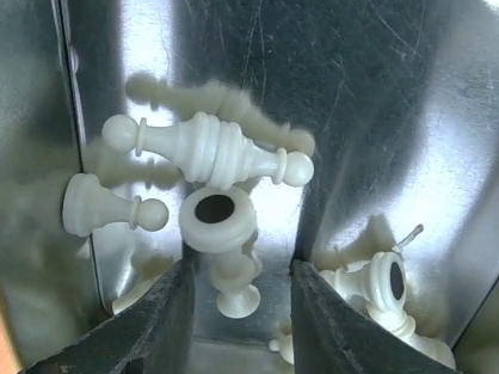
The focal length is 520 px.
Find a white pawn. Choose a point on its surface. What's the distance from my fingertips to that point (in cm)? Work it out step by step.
Where the fingertips would meet: pixel (243, 268), depth ≈ 14.9 cm
White pawn: pixel (96, 208), depth ≈ 12.4 cm
Ahead = object depth − fingertip depth = 12.4 − 14.9 = -2.5 cm
Right of the fingertips ≈ -3.5 cm
Down from the fingertips ≈ -1.7 cm
Distance = √(ahead² + right² + down²) = √((-2.5)² + (-3.5)² + (-1.7)²) = 4.6 cm
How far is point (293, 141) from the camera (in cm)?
12.1
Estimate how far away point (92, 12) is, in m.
0.106
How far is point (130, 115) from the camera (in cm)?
12.0
